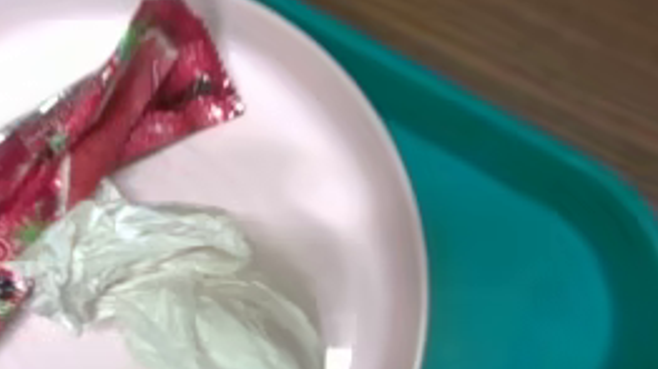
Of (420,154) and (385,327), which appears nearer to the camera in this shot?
(385,327)

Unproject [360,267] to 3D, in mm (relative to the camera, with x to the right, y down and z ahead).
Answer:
(8, 23, 230)

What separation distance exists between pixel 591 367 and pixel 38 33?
0.601 ft

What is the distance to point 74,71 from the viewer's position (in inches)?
9.39

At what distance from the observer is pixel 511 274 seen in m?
0.24

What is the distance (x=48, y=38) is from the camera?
23.4 centimetres

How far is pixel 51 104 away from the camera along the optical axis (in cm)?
23.3

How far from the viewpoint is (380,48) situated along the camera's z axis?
23.6 cm

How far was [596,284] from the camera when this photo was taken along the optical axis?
0.24 meters

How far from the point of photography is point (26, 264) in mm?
209

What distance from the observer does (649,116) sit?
0.26m

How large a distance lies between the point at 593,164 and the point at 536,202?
0.02 m

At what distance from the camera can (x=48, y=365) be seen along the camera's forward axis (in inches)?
8.84

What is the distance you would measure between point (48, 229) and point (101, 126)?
31 millimetres

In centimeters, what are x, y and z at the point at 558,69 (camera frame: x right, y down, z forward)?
(6.6, -3.4, 25.7)

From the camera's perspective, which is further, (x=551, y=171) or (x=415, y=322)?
(x=551, y=171)

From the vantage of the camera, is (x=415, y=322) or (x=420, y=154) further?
(x=420, y=154)

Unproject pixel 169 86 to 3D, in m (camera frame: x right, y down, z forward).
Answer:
(-0.045, -0.027, 0.226)

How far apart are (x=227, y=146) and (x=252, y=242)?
30mm

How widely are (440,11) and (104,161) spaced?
0.371 feet

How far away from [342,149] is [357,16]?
49mm
